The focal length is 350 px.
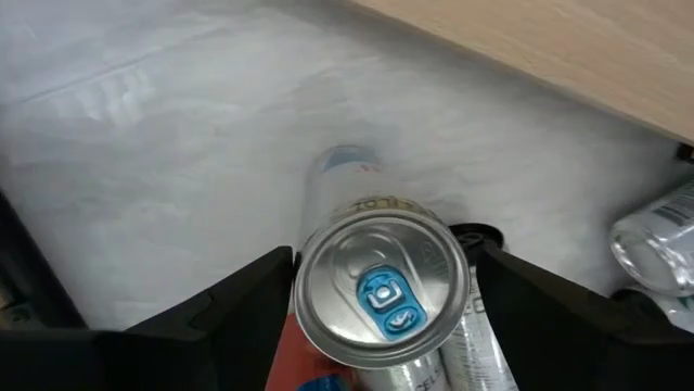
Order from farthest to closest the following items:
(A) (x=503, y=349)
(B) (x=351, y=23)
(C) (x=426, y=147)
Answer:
(C) (x=426, y=147) > (B) (x=351, y=23) > (A) (x=503, y=349)

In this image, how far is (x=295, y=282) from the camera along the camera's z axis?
104 mm

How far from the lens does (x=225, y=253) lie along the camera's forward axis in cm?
23.7

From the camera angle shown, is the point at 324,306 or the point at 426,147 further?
the point at 426,147

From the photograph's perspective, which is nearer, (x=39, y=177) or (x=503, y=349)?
(x=503, y=349)

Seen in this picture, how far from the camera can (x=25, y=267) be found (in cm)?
21.4

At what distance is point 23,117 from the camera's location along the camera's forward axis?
203 millimetres

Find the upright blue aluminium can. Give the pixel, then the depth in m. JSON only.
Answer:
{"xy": [378, 288], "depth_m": 0.107}

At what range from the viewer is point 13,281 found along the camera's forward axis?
21.1 cm

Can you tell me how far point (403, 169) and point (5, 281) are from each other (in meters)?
0.253

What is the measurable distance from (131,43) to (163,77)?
2.3 cm

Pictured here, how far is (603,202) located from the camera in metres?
0.251

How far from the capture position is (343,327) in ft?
0.353

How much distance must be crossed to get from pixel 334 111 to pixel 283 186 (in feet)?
0.189

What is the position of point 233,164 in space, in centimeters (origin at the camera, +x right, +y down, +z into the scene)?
(-7.3, -2.2, 22.1)

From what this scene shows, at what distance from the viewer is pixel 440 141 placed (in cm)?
22.8

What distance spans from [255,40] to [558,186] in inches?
8.71

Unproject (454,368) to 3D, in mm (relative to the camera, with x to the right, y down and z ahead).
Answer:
(66, 106, 219)
